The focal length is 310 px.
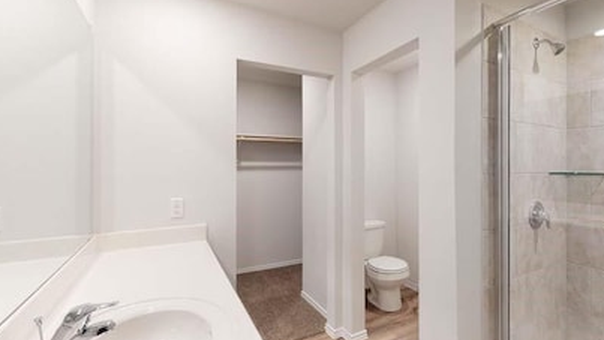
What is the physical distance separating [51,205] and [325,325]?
197 centimetres

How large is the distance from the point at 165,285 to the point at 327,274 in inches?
58.4

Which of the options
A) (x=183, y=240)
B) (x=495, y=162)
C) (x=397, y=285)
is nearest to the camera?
(x=495, y=162)

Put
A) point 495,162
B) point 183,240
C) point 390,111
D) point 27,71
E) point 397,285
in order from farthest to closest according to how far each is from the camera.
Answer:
point 390,111 > point 397,285 > point 183,240 > point 495,162 > point 27,71

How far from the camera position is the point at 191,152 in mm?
1986

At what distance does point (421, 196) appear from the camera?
1.59 m

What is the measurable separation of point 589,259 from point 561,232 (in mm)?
215

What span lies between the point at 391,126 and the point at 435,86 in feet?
6.36

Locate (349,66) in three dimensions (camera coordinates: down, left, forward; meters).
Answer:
(-0.78, -0.39, 2.25)

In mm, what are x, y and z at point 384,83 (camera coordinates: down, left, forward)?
(-983, -974, 3325)

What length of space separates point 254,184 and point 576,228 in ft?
10.7

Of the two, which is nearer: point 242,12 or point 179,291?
point 179,291

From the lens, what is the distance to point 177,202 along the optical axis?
1.96 m

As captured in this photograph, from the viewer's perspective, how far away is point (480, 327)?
1.43 m

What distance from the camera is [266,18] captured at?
2126mm

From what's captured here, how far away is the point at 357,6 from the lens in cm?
196

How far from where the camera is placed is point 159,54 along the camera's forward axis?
1.91m

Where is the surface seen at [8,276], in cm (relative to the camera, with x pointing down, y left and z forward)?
(30, 79, 101)

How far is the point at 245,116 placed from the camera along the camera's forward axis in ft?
12.8

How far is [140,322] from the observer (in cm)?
110

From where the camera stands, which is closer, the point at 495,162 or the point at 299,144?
the point at 495,162

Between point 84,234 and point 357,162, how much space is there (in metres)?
1.59

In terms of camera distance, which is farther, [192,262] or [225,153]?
[225,153]
